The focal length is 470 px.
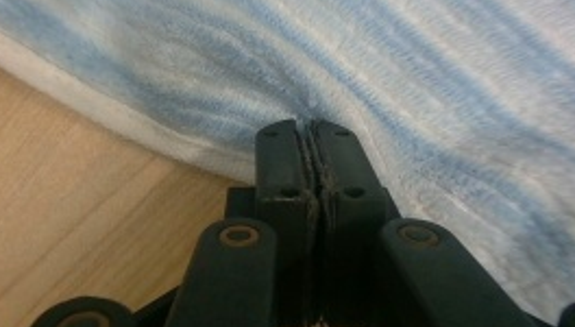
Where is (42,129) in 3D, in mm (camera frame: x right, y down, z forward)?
(-63, -9, 116)

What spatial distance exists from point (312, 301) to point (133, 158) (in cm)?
5.8

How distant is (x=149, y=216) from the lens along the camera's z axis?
0.385 ft

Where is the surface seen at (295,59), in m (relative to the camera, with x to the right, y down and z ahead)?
(0.002, -0.026, 0.118)

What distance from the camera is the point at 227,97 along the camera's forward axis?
0.391 ft

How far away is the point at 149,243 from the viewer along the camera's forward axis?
117 mm

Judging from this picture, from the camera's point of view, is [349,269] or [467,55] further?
[467,55]

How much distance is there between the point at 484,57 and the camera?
12.1 centimetres

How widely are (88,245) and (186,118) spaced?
0.040 meters

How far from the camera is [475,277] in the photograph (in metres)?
0.066

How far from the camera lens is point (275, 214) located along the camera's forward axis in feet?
0.267

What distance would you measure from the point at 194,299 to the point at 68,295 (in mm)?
72

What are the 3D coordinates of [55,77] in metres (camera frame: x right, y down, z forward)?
(-0.059, -0.022, 0.116)

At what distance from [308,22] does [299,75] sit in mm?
13

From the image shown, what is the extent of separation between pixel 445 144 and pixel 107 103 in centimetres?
8.6

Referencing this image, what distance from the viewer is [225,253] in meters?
0.070

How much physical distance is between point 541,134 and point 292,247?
7.6 centimetres

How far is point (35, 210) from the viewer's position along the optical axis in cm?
11.6

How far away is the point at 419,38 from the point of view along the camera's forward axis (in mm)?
120

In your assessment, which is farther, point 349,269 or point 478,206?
point 478,206

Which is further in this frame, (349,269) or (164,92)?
(164,92)
